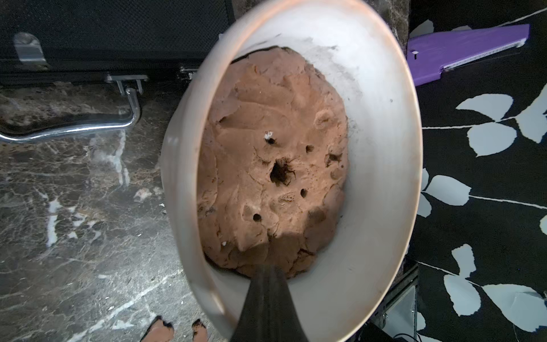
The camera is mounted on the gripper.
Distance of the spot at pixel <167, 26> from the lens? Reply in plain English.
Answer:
That's 159 millimetres.
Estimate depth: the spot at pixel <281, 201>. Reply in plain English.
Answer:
Somewhere near 135 millimetres.
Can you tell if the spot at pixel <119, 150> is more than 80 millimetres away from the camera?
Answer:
yes
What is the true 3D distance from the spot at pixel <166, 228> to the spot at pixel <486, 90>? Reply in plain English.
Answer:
They're about 717 millimetres apart.
